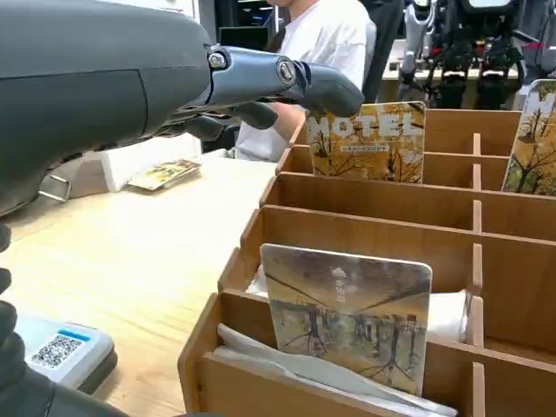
Operator: please estimate depth for the picture card at pixel x=347, y=314
Robot: Its depth is about 4.9 inches.
Operator: Determine the distance from the spot at x=495, y=291 to the picture card at pixel x=347, y=314.
Robot: Approximately 3.1 inches.
Operator: Depth ordering question: the spot at x=528, y=140 in front of the spot at x=161, y=168 relative to the camera?
Robot: yes
